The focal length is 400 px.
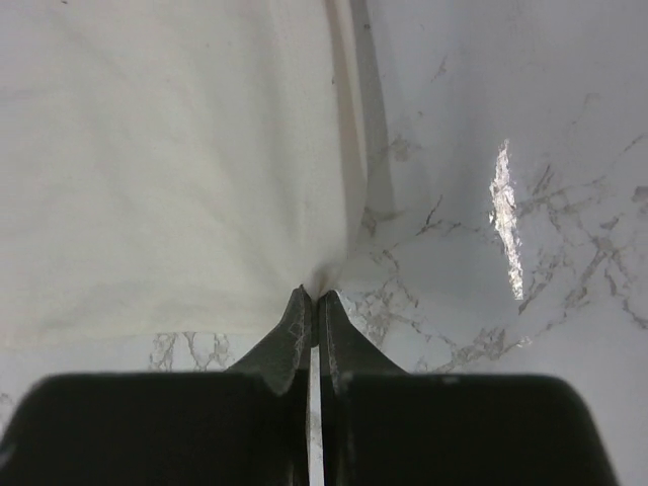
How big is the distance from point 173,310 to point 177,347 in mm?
23

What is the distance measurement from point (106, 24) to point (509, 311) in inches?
7.58

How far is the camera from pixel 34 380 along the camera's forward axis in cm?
25.3

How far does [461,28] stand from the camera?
12.2 cm

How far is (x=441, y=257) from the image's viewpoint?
5.80 inches

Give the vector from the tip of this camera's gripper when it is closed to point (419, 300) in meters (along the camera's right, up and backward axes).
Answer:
(0.040, -0.001, -0.007)

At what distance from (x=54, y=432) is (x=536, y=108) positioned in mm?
140

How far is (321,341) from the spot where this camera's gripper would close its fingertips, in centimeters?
5.1

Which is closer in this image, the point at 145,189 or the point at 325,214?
the point at 325,214

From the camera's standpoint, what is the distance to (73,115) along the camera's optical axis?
0.176 meters

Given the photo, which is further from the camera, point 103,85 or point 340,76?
point 103,85

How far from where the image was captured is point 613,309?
135 millimetres

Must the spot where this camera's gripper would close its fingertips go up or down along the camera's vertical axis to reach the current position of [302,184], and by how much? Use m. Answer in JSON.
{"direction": "up", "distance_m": 0.043}

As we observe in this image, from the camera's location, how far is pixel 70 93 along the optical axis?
172mm

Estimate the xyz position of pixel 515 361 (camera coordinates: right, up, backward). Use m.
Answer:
(0.075, -0.046, -0.152)

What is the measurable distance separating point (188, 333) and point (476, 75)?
169mm

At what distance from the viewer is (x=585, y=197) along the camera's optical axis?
0.417ft

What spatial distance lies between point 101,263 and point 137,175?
0.177 feet

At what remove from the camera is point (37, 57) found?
0.172 meters

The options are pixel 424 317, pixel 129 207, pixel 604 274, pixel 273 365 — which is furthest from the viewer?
pixel 129 207

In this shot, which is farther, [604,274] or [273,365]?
[604,274]

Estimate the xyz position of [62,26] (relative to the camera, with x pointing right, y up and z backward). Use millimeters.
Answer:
(-108, 91, -163)

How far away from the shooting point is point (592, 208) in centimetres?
12.8

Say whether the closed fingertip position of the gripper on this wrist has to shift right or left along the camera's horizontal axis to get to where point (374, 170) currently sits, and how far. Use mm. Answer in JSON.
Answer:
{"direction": "right", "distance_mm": 21}

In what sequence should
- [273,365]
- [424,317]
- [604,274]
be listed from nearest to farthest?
[273,365] → [604,274] → [424,317]

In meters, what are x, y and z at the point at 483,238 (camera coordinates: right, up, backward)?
(0.058, 0.002, -0.141)
